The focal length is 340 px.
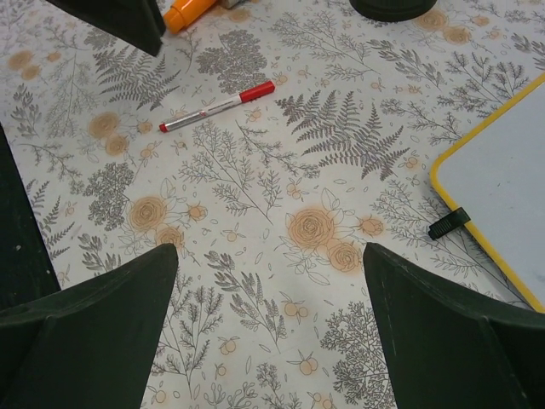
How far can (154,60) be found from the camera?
450 millimetres

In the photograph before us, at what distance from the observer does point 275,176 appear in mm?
348

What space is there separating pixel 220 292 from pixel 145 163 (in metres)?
0.177

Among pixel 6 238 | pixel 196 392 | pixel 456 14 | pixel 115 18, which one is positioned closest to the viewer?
pixel 115 18

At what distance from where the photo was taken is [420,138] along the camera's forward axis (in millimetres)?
345

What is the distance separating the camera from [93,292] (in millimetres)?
89

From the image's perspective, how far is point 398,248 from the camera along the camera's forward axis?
0.301 m

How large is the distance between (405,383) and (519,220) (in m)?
0.217

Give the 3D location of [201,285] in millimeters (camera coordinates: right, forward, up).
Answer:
(-66, 311, -71)

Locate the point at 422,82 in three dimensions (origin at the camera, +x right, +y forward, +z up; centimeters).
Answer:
(16.9, 37.4, 14.2)

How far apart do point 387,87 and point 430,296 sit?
342mm

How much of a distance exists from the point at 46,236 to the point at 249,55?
0.319 m

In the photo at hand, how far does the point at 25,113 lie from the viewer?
440 mm

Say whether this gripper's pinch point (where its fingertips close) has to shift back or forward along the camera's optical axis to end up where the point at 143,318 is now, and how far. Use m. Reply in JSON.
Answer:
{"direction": "back", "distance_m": 0.037}

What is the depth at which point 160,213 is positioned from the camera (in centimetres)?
34.8

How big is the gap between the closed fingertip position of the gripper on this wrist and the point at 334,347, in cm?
16.5

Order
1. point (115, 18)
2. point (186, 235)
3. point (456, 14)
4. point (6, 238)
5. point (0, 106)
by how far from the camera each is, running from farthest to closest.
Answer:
point (0, 106), point (456, 14), point (6, 238), point (186, 235), point (115, 18)

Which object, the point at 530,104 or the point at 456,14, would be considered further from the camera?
the point at 456,14

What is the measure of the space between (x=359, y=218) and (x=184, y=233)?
172 mm

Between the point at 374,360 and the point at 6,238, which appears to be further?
the point at 6,238

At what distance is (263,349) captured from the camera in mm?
280

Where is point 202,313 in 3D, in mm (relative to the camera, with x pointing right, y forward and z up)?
(-63, 300, -94)

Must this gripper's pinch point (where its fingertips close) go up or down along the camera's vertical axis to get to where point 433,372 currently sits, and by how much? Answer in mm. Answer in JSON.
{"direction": "down", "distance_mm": 23}

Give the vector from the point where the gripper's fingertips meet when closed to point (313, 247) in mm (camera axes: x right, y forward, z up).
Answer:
(39, 162, -17)

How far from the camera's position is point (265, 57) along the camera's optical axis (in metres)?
0.423
